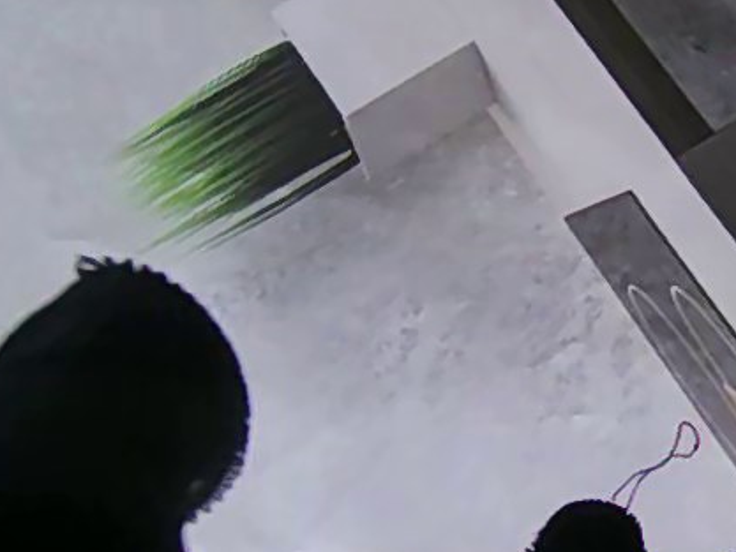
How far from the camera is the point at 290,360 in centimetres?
48.3

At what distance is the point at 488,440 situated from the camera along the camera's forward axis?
0.438m

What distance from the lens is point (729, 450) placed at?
400 mm

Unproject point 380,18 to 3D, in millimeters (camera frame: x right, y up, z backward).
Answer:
(10, 131, -531)

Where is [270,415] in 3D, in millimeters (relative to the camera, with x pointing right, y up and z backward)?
(-44, -67, -476)

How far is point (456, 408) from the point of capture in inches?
17.63

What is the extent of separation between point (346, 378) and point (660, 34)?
23.2 centimetres

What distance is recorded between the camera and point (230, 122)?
1.784 ft

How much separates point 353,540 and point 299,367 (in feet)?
0.292

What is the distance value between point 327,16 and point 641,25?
16.3cm

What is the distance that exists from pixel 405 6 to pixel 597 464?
0.860 ft

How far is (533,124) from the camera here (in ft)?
1.596

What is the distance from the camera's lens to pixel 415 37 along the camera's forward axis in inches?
20.48

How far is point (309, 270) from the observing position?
0.497 meters

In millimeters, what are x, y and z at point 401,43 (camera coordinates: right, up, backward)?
(21, 117, -521)

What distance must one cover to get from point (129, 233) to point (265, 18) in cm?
13.6

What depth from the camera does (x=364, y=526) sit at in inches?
17.41
